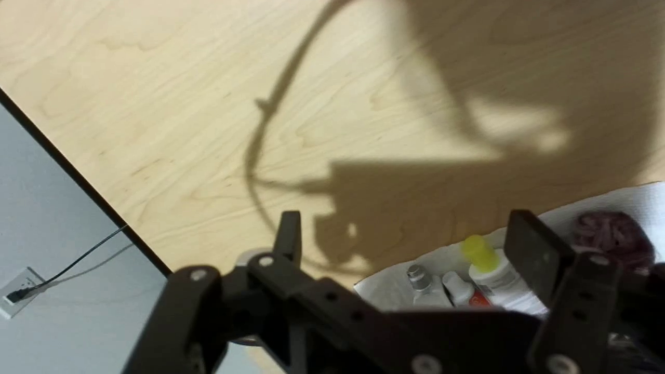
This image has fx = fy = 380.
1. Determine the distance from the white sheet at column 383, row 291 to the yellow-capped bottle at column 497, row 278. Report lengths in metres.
0.108 metres
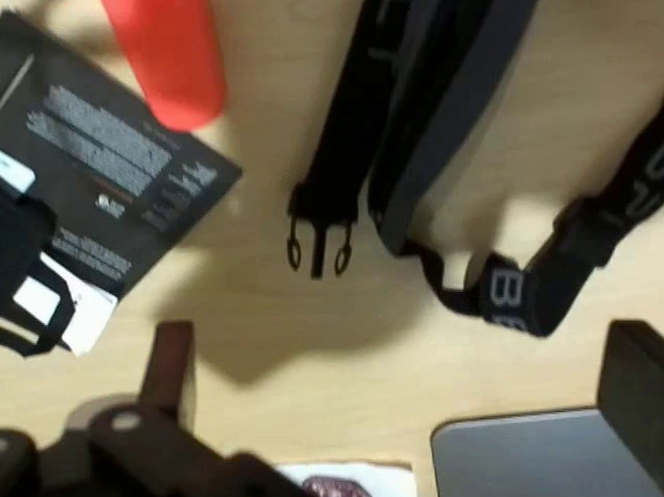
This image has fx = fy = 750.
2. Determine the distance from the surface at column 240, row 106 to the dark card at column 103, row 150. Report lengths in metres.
0.069 metres
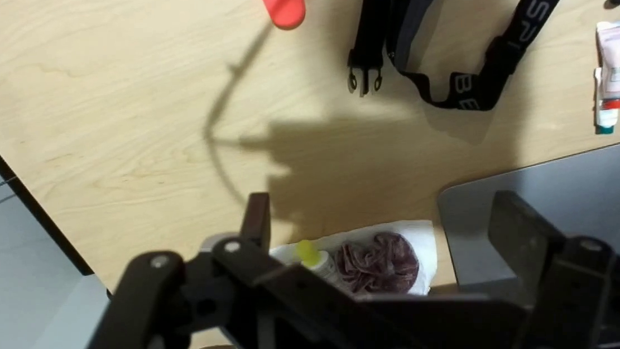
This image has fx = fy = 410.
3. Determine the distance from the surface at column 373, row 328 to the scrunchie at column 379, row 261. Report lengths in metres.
0.435 metres
